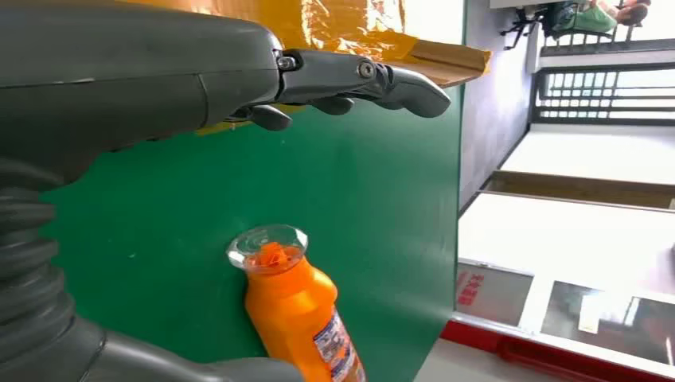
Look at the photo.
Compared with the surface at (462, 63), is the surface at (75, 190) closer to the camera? yes
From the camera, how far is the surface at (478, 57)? 38.9 centimeters
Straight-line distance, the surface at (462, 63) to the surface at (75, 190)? 38.7 centimeters
